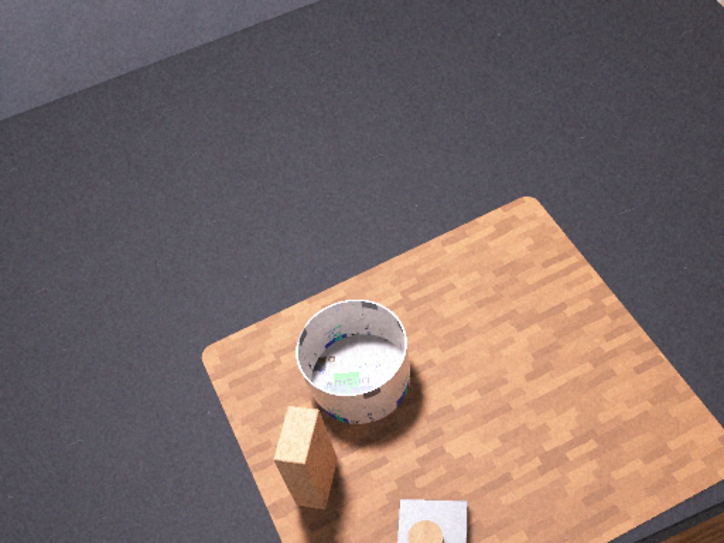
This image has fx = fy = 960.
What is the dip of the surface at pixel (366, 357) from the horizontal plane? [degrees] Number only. 0
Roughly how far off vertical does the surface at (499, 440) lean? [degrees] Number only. 90
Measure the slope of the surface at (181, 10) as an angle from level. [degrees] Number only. 90
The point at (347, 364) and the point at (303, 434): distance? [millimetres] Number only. 159
